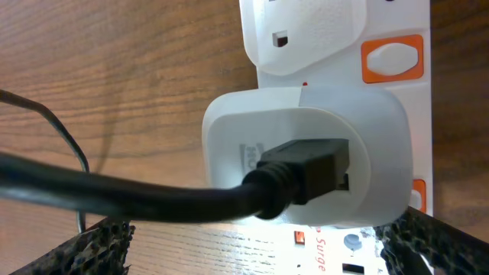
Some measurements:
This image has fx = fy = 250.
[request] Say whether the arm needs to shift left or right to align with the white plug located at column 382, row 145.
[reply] right
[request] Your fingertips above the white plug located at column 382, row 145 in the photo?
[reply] no
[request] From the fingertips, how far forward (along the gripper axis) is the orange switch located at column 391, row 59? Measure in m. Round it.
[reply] 0.02
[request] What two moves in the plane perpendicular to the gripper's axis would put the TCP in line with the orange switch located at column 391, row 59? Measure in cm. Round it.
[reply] 5 right, 6 up
